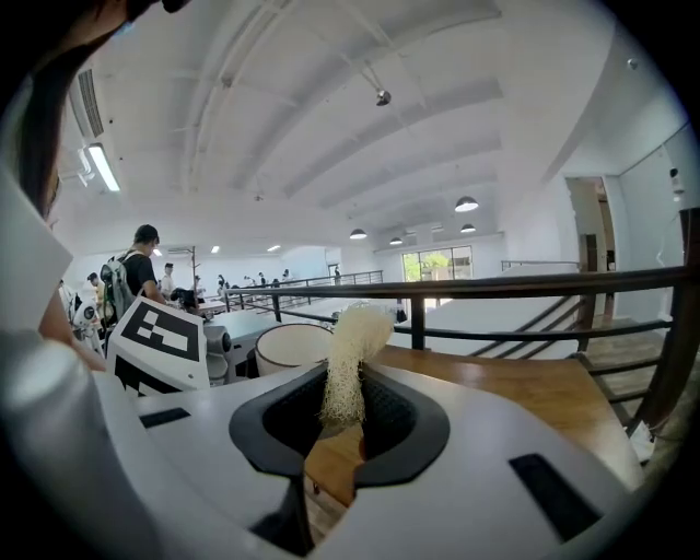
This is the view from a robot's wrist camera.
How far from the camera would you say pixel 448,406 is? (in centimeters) 5.3cm
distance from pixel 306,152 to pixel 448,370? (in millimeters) 4003mm
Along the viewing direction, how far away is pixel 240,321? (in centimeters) 145.6cm
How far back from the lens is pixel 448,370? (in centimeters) 48.7cm
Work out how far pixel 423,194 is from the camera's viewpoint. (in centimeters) 431.5cm
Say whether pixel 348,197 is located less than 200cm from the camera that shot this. nope
